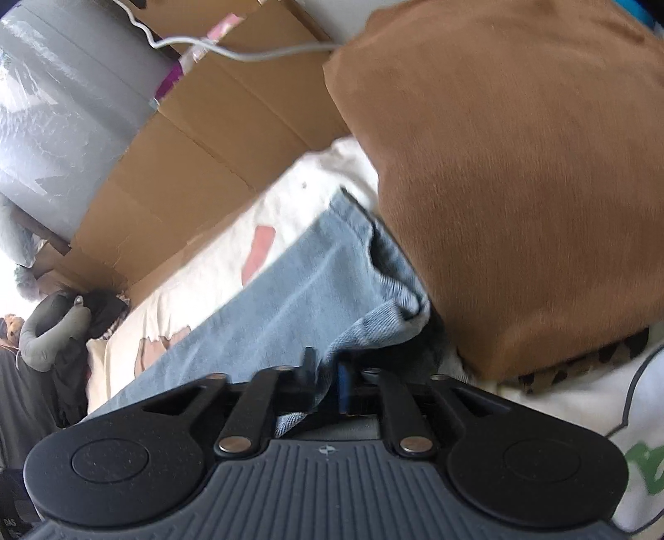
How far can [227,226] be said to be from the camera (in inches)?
18.87

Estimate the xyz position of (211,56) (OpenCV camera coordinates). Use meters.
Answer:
(-0.142, -0.264, 0.271)

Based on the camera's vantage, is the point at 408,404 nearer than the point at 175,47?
Yes

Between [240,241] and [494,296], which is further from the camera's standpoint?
[240,241]

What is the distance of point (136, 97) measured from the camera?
41.7 centimetres

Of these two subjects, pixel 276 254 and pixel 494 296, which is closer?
pixel 494 296

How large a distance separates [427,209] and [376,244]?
0.324ft

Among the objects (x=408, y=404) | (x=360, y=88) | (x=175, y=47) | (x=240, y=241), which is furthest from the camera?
(x=175, y=47)

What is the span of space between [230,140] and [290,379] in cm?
38.7

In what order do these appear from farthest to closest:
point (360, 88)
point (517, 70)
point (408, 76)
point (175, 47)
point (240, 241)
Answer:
1. point (175, 47)
2. point (240, 241)
3. point (360, 88)
4. point (408, 76)
5. point (517, 70)

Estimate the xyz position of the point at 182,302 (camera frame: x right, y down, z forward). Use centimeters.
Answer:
(-22.4, 3.1, 42.3)

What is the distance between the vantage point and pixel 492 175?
0.115 metres

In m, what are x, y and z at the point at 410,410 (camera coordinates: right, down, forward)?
(0.019, 0.032, 0.070)

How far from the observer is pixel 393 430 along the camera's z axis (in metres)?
0.062

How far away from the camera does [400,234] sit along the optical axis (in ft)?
0.473

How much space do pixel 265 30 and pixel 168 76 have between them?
19.8 centimetres

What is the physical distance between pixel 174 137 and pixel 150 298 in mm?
304

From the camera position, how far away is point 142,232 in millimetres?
547

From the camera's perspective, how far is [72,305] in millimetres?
649

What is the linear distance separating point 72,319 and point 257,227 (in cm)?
61.9

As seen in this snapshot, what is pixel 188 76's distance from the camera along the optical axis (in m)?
0.290

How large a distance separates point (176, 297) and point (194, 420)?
432 millimetres

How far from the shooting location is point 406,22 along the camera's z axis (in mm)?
165
